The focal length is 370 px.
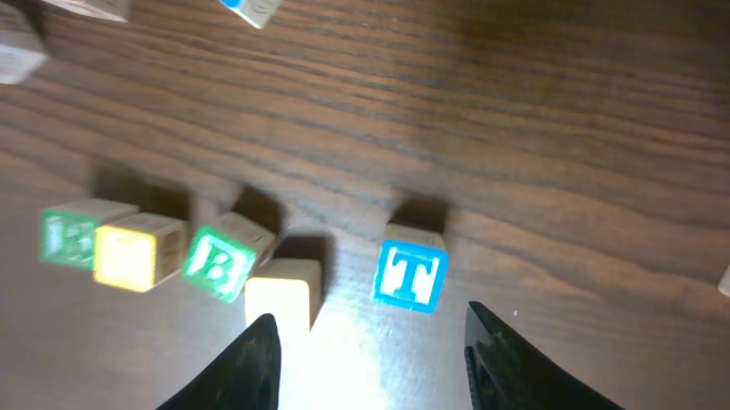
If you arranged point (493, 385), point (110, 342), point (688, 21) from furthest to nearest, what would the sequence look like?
point (110, 342), point (688, 21), point (493, 385)

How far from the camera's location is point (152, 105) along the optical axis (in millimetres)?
197

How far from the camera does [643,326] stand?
188 millimetres

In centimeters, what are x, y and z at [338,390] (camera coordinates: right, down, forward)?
(-1.4, 10.9, 21.5)

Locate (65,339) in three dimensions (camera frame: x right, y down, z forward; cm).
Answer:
(-18.7, 8.7, 23.2)

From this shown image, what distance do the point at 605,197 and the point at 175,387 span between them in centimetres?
26.8

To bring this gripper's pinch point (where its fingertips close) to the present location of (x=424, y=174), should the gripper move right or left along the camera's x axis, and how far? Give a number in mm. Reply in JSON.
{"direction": "right", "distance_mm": 32}

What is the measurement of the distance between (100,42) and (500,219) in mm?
228

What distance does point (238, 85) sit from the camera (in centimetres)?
19.0

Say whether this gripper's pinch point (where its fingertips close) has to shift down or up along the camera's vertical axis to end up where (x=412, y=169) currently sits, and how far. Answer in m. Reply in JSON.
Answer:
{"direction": "up", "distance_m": 0.052}

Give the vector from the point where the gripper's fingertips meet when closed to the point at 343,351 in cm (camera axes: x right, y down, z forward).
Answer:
(-1.0, 5.0, 11.6)

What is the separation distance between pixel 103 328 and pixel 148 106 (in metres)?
0.141

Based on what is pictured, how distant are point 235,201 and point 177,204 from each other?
34 mm

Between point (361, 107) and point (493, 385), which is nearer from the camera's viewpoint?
point (493, 385)

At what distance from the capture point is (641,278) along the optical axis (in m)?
0.184

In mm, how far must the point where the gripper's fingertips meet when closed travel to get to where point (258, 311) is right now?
98

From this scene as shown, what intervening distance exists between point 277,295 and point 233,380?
0.382ft

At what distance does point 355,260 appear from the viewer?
7.86 inches

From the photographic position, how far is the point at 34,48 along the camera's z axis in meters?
0.192

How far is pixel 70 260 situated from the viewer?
0.604ft

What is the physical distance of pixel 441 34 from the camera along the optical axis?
0.175m

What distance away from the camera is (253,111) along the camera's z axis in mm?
191

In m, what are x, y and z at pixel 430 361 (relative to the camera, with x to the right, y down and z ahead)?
(0.038, 0.088, 0.205)

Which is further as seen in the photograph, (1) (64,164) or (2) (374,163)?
(1) (64,164)

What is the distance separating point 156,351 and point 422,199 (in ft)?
0.609

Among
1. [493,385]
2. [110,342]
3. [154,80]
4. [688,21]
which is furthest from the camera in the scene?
[110,342]
